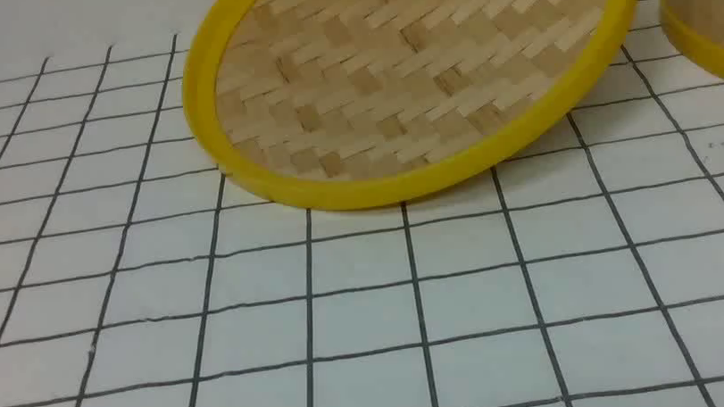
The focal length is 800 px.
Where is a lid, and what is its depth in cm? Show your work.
Position in the image: (410, 78)
Opposite edges: (183, 87), (592, 87)
Apparent size = 592 - 183 = 409 px
Physical size ≈ 21.7 cm
Distance from the camera = focal length × physical size / apparent size = 800 × 21.7 / 409 = 42.4 cm
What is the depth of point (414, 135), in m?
0.408
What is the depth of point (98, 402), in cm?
31.4
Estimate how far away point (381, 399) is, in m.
0.301
